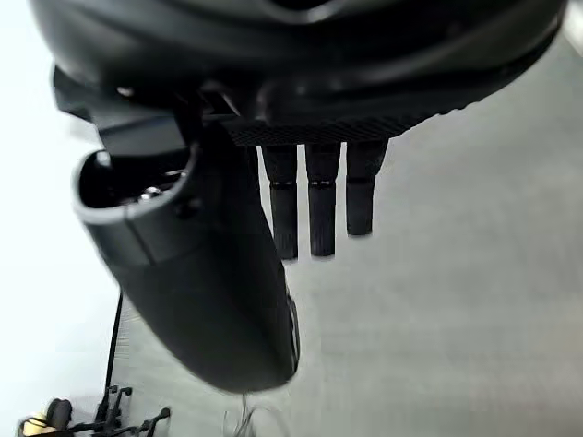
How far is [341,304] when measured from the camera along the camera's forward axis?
76.1cm

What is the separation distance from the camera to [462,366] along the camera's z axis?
514 millimetres

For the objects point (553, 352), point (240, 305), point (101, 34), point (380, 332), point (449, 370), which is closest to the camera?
point (101, 34)

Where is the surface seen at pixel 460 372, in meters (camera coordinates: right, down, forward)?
(0.322, 0.294, 0.514)

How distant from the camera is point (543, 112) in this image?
525 millimetres

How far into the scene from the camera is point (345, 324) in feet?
2.405

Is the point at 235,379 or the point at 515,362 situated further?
the point at 515,362

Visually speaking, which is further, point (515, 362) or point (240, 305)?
point (515, 362)

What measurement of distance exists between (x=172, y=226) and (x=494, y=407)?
646 millimetres

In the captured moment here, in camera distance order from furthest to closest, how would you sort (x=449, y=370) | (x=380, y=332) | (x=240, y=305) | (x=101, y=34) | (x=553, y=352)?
(x=380, y=332) > (x=449, y=370) > (x=553, y=352) > (x=240, y=305) > (x=101, y=34)

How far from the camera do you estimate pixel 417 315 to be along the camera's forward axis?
60.0 centimetres

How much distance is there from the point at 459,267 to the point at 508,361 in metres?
0.179

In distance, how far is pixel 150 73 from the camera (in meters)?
0.047

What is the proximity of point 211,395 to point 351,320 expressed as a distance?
0.782 m

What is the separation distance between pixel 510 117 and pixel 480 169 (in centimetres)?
11.9

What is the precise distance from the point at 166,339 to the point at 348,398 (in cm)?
75.4

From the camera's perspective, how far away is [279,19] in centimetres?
4.1

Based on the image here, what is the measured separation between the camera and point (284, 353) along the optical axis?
0.084 meters

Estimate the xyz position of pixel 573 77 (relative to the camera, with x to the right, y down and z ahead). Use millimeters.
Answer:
(532, -266, 503)

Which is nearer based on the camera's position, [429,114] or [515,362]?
[429,114]

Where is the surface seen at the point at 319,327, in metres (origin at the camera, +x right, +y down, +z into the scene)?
(0.082, 0.319, 0.798)

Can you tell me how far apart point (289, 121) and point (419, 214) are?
2.208ft

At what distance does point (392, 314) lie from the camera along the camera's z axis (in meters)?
0.643
